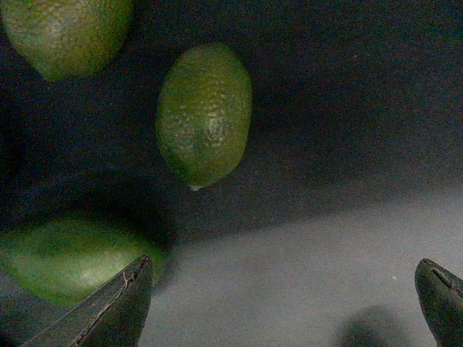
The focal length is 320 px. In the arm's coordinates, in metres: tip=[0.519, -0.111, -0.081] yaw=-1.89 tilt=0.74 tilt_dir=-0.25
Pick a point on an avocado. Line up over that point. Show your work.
Avocado: pixel (202, 112)
Going straight down, the gripper lands at: (279, 267)
Offset right in the picture ~ -0.038 m
Offset up in the picture ~ 0.074 m
Picture right, in the arm's axes = (cos(yaw), sin(yaw)) = (cos(-1.89), sin(-1.89)) = (-0.314, -0.949)
Picture up, in the arm's axes = (-sin(yaw), cos(yaw)) = (0.949, -0.314)
Move = offset right * picture right + offset up * picture up = -0.038 * (-0.314, -0.949) + 0.074 * (0.949, -0.314) = (0.082, 0.013) m
Goal = tip + move = (0.519, -0.111) + (0.082, 0.013) = (0.601, -0.098) m
Distance to move = sqrt(0.082**2 + 0.013**2) = 0.083 m
Lined up already (within 0.02 m)? 0.083 >= 0.02, so no
